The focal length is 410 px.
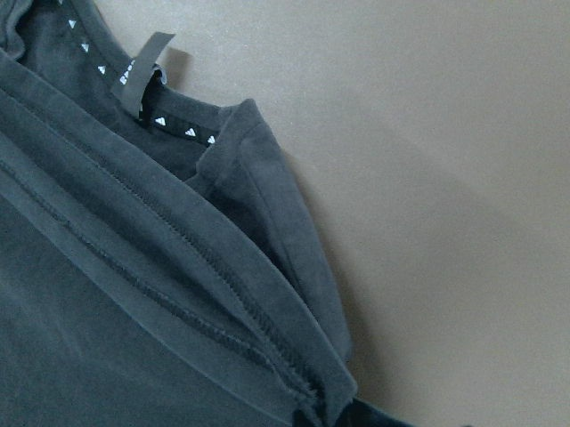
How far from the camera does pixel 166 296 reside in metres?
0.210

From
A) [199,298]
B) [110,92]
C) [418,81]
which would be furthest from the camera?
[110,92]

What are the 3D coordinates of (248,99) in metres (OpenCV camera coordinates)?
(-0.021, -0.063, 0.230)

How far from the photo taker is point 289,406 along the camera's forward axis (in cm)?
18.1

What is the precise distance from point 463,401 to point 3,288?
0.868ft

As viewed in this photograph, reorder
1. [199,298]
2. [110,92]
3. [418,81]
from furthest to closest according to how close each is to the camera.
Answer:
[110,92] > [418,81] > [199,298]

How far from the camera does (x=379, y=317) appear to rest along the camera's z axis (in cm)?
21.4

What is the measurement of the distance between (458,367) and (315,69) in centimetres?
17.6

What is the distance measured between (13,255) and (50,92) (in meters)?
0.101

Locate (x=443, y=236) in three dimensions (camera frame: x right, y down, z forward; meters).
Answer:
(0.082, 0.012, 0.213)

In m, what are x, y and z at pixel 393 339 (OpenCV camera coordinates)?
(0.055, 0.066, 0.212)

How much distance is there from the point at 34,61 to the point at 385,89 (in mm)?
226

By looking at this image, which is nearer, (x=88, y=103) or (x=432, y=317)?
(x=432, y=317)

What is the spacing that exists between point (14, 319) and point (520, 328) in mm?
279

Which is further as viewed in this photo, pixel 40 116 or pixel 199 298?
pixel 40 116

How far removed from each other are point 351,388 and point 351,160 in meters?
0.117

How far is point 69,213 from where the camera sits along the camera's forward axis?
0.233 m

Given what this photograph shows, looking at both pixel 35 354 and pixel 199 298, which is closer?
pixel 199 298

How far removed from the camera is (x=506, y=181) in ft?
0.692

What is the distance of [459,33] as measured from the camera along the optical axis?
0.224m

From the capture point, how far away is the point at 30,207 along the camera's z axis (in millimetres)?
243

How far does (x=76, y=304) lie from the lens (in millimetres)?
233

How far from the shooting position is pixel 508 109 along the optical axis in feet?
0.705
